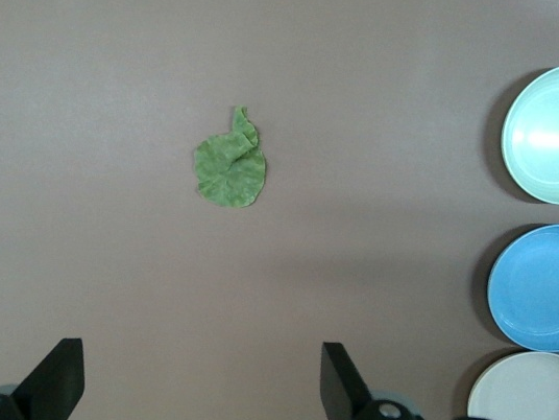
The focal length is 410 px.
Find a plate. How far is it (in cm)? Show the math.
Position in the image: (523, 290)
Endpoints: (523, 235), (523, 346)
Size in the image = 346 - 235 = 111 px
Physical size ≈ 17.3 cm
Depth = focal length * physical size / size in the image = 410 * 17.3 / 111 = 63.9 cm
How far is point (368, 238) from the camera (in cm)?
62.1
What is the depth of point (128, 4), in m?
0.58
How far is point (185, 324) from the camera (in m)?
0.64
